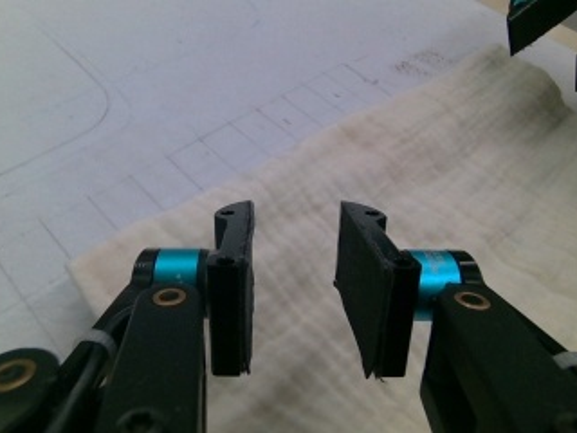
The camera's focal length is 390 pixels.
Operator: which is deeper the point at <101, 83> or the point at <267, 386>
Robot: The point at <101, 83>.
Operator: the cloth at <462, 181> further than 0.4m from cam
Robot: No.
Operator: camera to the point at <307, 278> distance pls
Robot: 0.15m.
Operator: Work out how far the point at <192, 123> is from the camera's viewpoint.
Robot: 0.19m.
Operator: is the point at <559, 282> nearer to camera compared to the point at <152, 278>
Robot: No.
